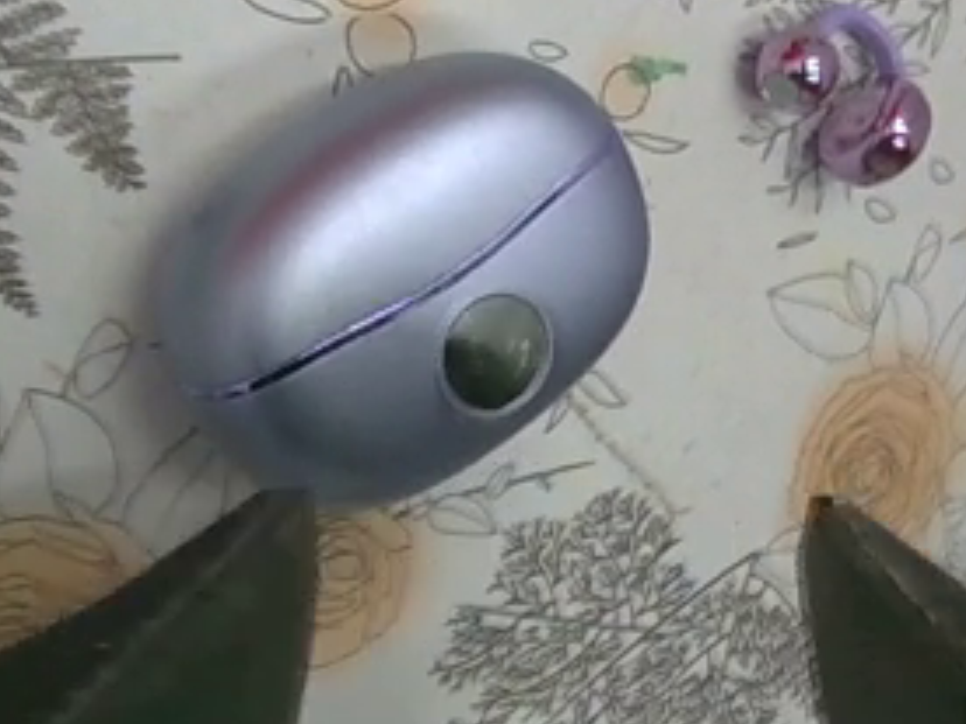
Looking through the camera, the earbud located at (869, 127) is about 21.0 cm away.
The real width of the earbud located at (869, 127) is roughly 1.8 cm.
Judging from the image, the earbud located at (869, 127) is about 2.7 cm long.
